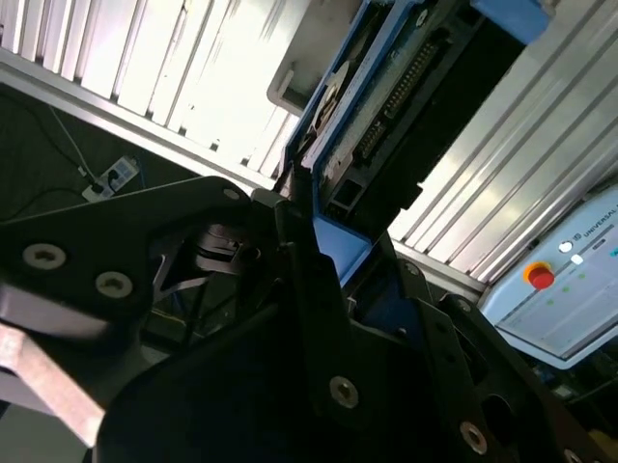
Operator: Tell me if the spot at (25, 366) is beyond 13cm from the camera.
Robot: no
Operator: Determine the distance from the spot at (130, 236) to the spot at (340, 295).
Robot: 4.6cm
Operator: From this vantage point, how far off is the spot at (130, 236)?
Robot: 7.7cm
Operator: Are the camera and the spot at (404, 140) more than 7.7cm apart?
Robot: yes
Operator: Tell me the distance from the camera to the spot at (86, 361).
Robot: 6.2cm
